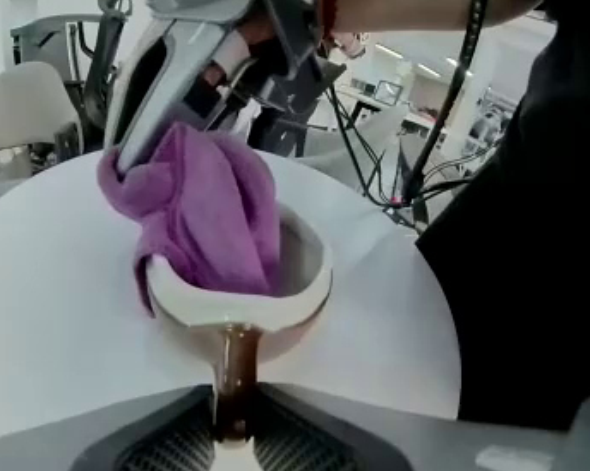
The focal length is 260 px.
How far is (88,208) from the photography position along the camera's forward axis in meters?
0.221

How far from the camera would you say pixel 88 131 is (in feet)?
3.470

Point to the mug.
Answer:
[244, 310]

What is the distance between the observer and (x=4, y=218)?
165 millimetres

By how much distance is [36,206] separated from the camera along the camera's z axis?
195 millimetres

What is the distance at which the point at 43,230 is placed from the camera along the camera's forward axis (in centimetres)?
18.1

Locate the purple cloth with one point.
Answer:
(201, 213)

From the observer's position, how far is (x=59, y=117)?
0.567 meters

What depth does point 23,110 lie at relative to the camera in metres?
0.510
